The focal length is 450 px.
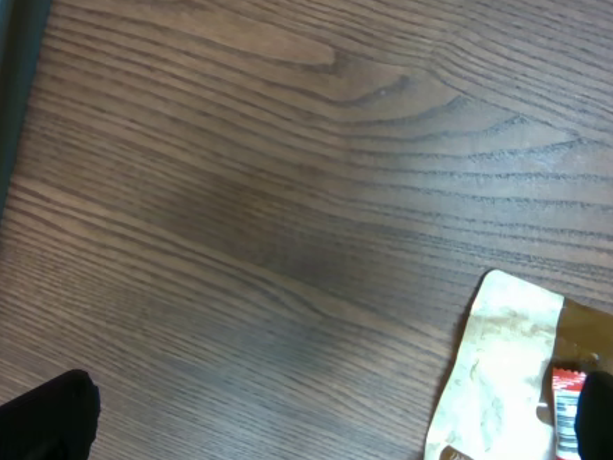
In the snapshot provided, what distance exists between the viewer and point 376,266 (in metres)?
0.245

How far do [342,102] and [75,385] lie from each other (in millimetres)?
188

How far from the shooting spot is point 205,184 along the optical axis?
0.253 metres

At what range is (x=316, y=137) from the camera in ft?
0.792

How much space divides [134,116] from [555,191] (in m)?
0.229

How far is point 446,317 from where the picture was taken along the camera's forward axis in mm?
243

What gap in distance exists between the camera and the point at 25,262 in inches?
10.84

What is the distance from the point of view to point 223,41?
0.243 m

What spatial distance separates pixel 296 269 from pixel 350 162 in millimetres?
66

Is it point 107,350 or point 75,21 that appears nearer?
point 75,21

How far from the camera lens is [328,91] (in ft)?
0.780

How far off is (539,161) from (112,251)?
24.0 cm

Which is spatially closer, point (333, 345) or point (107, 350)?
point (333, 345)

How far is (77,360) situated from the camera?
279mm

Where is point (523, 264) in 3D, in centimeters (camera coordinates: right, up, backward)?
(11.5, -1.8, -23.4)

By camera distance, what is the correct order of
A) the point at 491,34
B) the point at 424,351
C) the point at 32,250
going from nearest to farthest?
1. the point at 491,34
2. the point at 424,351
3. the point at 32,250

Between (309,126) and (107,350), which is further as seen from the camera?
(107,350)

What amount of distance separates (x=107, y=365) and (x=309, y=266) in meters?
0.138

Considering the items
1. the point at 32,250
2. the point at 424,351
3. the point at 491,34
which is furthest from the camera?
the point at 32,250

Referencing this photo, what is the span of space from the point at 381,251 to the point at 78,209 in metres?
0.174

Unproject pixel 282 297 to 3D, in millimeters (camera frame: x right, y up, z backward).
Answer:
(-13, -38, -255)

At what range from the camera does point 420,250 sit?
241mm

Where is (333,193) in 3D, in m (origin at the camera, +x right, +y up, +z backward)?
(0.015, 0.020, -0.244)
